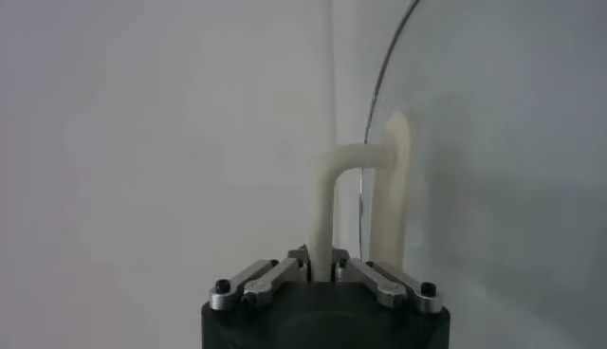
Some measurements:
Distance, the spot at x=212, y=247 to the spot at x=579, y=183? (in cm) -> The distance from the spot at x=212, y=247 to the spot at x=579, y=183 is 49.1 centimeters.
What is the depth value of the spot at x=154, y=89? (in cm) -> The camera is separated from the spot at x=154, y=89 by 46.0 centimeters.
Work out how far the spot at x=442, y=64 is from the camera's viewpoint. (in cm) -> The distance from the camera to the spot at x=442, y=64 comes out to 20.5 centimeters.
Along the viewing direction, how far away is the spot at x=486, y=45? (in cm) -> Along the camera's viewing axis, the spot at x=486, y=45 is 16.6 centimeters out.
